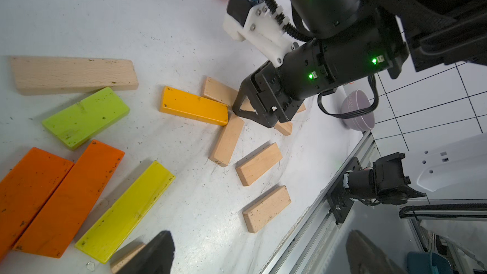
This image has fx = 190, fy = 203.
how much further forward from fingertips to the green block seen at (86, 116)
4.0 in
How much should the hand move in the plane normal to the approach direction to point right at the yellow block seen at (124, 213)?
left 4.9 in, down 2.2 in
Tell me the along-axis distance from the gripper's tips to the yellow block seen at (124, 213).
2.5 in
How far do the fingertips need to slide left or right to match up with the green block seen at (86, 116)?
left 6.3 in
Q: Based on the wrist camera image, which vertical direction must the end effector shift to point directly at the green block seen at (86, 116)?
up
